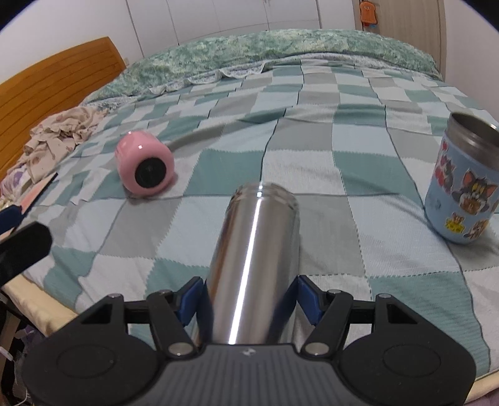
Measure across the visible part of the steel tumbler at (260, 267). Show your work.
True span ≈ 5.0 cm
Endpoints: (213, 255), (296, 276)
Apparent span = √((296 − 213)² + (276 − 255)²) = 86 px
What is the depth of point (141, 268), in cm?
22.1
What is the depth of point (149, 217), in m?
0.278
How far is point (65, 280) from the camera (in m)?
0.223
